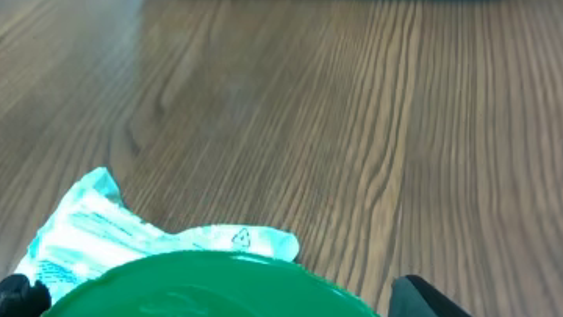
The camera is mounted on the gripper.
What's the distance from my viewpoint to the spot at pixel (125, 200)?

around 0.299m

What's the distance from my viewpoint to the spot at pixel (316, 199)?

around 0.295m

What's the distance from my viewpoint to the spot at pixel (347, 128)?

around 0.333m

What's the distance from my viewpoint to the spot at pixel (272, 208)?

around 0.292m

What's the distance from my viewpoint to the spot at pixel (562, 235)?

around 0.274m

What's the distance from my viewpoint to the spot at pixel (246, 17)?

around 0.432m

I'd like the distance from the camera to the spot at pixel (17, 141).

around 0.338m

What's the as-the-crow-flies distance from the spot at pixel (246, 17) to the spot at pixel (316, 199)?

around 0.206m

